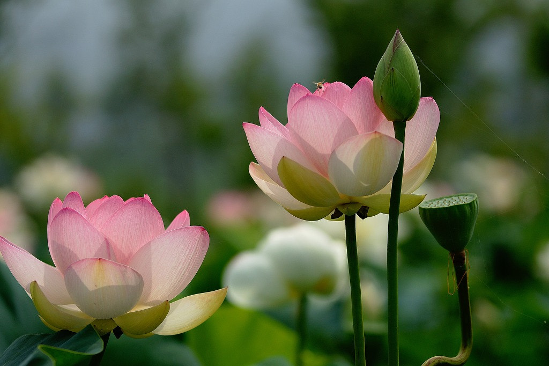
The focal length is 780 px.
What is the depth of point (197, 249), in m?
0.861
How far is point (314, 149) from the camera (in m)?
0.886
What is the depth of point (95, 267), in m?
0.825
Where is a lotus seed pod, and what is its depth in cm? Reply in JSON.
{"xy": [451, 219], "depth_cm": 83.7}
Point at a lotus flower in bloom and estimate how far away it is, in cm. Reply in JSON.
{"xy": [339, 152], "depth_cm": 84.7}
